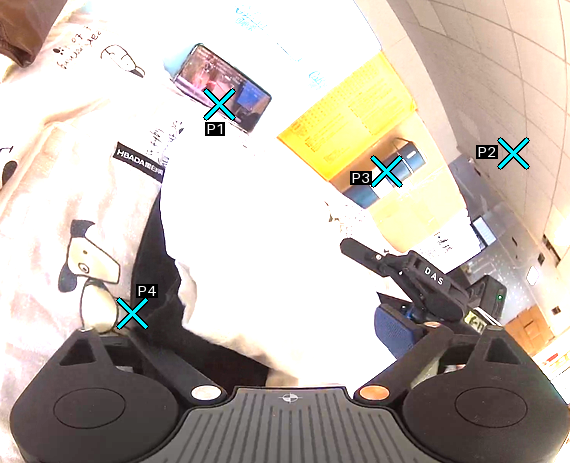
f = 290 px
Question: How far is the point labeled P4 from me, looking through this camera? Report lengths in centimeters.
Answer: The camera is 12.3 centimetres from the point labeled P4.

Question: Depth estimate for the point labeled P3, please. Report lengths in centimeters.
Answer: I'd say 60.2 centimetres.

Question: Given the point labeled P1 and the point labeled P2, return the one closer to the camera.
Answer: The point labeled P1 is closest.

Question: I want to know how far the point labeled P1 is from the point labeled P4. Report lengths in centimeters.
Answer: 34.0 centimetres

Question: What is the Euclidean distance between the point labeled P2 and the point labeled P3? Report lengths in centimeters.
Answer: The distance is about 405.2 centimetres.

